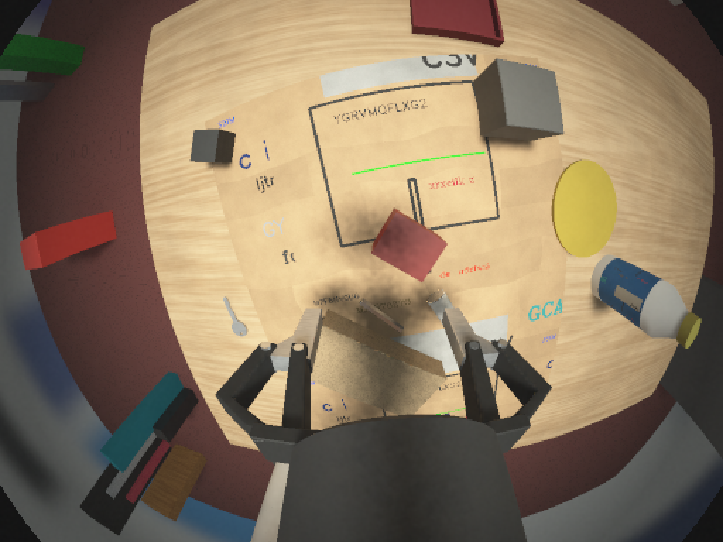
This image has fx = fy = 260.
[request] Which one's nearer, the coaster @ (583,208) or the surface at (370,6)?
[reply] surface at (370,6)
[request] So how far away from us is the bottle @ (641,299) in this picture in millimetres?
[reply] 142
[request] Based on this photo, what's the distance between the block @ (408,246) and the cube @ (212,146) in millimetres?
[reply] 184
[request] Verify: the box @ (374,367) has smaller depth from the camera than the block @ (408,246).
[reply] nope
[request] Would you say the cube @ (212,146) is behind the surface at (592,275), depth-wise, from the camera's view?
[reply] nope
